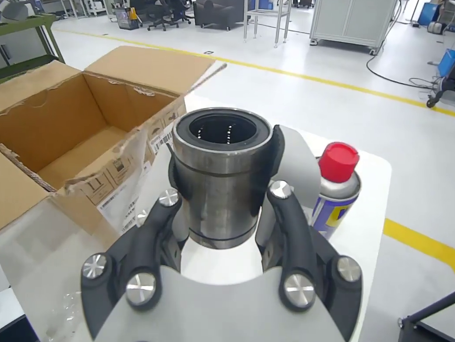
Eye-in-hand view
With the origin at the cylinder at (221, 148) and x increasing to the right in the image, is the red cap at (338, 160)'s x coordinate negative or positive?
positive
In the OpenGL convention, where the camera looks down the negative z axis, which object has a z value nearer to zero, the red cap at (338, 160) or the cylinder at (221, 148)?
the cylinder
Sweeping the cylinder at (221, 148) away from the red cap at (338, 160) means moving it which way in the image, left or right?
left
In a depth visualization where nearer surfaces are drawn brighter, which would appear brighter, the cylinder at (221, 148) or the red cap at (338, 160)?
the cylinder
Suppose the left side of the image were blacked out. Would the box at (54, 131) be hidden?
yes
